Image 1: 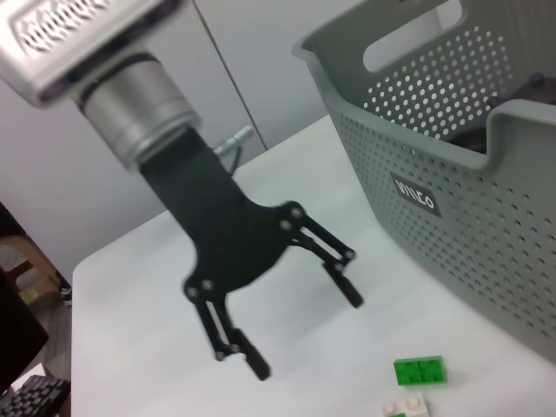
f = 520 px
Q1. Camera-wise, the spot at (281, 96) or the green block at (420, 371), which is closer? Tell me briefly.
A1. Looks like the green block at (420, 371).

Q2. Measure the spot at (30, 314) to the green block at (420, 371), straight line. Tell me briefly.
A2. Estimated: 71 centimetres.

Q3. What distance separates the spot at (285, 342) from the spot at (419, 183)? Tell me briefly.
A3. Around 19 centimetres.

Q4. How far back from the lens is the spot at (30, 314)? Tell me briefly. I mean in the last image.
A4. 86 centimetres.

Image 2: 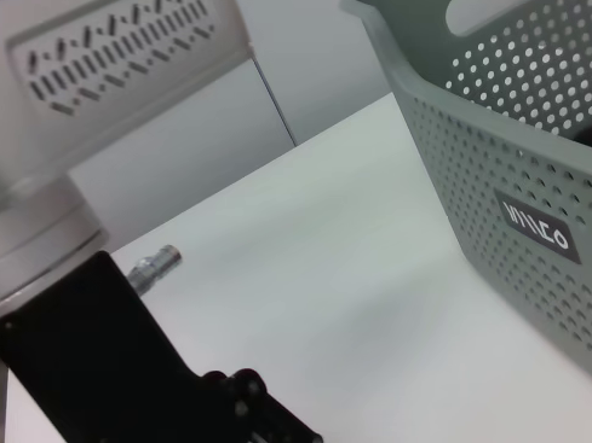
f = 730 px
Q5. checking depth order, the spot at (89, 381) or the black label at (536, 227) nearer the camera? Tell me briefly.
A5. Going with the spot at (89, 381).

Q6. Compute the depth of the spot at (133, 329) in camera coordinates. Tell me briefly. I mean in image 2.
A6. The spot at (133, 329) sits about 26 centimetres away.

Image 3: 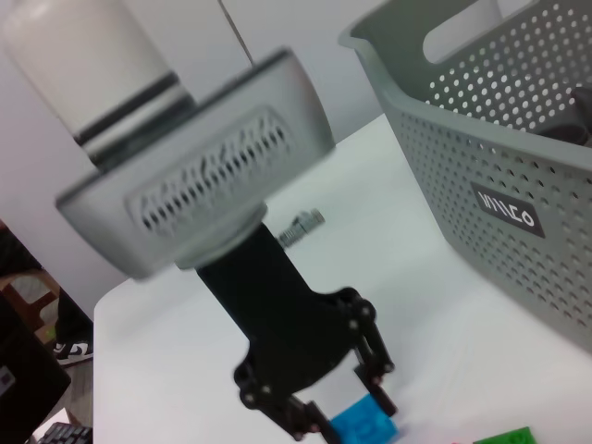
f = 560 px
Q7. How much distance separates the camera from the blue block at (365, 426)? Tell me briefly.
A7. Approximately 34 centimetres.

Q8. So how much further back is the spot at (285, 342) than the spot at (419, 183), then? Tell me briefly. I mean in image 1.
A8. The gap is 11 centimetres.

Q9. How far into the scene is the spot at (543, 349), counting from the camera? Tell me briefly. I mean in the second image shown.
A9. It's about 40 centimetres away.

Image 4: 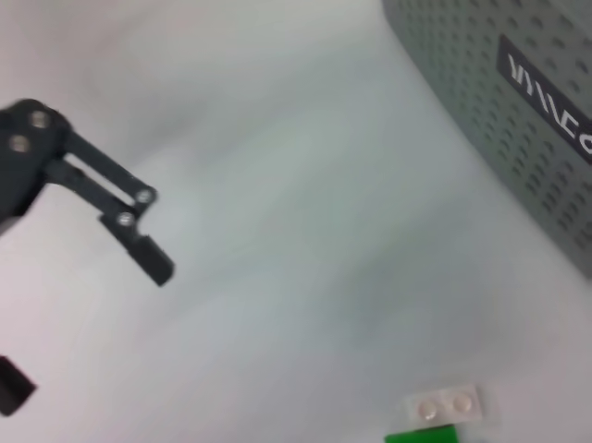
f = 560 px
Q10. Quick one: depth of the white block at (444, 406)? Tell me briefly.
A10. 26 centimetres from the camera.

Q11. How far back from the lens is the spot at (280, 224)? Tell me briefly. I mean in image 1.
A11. Roughly 34 centimetres from the viewpoint.

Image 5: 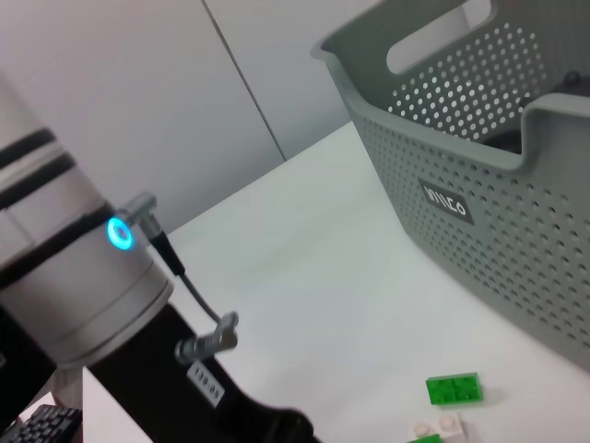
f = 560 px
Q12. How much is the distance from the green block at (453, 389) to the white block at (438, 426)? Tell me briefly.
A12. approx 3 centimetres

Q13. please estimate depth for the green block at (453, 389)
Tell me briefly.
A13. About 36 centimetres.

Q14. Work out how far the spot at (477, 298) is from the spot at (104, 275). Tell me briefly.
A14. Roughly 27 centimetres.

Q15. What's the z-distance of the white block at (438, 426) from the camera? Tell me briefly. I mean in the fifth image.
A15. Its depth is about 34 centimetres.

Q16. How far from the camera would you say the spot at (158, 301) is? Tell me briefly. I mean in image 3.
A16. Around 64 centimetres.

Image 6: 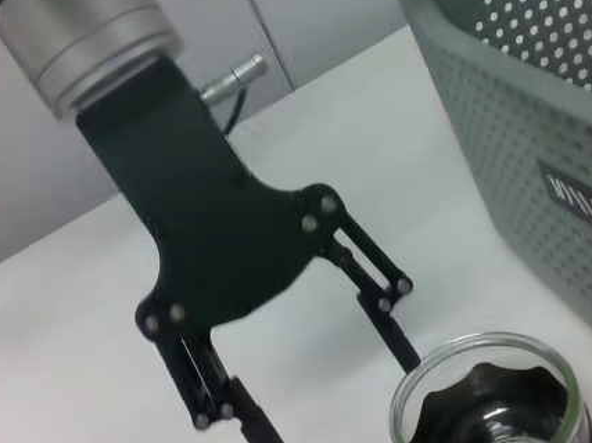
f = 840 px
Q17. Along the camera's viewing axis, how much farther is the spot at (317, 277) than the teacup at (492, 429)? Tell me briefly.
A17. Close to 15 centimetres.

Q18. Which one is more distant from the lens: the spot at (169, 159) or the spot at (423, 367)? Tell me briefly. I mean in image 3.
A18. The spot at (423, 367).

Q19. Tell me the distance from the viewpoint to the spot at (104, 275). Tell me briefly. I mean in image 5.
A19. Around 27 centimetres.

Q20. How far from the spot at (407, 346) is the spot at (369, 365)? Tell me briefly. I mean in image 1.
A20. Straight line: 3 centimetres.

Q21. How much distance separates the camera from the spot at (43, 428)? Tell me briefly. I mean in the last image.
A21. 52 centimetres.

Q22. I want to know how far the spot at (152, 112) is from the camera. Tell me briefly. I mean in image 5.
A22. Approximately 79 centimetres.

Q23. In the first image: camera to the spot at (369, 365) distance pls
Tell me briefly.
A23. 39 centimetres.

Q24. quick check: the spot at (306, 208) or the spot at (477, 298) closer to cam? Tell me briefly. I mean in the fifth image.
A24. The spot at (477, 298), by the look of it.

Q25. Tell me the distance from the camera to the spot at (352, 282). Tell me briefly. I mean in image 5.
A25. It's 51 centimetres away.

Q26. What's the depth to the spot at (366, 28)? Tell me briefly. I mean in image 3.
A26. It's about 43 centimetres away.

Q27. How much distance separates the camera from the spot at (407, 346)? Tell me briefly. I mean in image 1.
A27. The depth is 39 centimetres.

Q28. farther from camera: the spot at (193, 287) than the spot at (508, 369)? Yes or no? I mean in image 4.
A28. Yes.

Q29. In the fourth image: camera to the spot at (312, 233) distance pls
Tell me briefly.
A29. Depth: 31 centimetres.

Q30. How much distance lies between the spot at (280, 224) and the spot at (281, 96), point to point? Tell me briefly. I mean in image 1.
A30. That's roughly 53 centimetres.

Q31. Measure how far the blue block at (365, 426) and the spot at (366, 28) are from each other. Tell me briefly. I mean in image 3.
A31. I get 29 centimetres.

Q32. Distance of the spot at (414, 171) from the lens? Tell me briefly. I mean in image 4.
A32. About 30 centimetres from the camera.

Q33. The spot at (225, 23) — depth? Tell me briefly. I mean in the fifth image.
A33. Roughly 77 centimetres from the viewpoint.

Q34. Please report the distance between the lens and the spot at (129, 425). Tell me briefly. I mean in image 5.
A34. Close to 49 centimetres.

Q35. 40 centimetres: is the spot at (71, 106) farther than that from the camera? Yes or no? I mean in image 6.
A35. No.

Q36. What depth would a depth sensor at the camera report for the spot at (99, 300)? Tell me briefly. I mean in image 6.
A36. Roughly 61 centimetres from the viewpoint.

